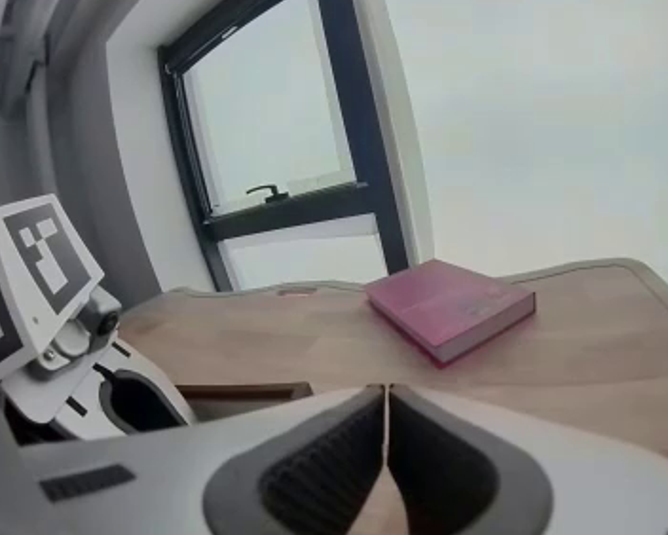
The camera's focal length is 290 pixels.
How far away does the point at 285,222 sit from the point where this was shot? Use millimeters. Just the number.
1099
Measure the straight-line distance from the point at 276,238 to the point at 405,287. Use millimeters. Just the number.
824
Where along the depth axis is the point at 405,287, counting from the camera? Use millimeters. Just the number.
451
Depth of the point at 276,238 from the viewer? Use millimeters. Just the number.
1180
How far off is the point at 207,279 from whoever took this picture? Use millimeters. Just the number.
1344
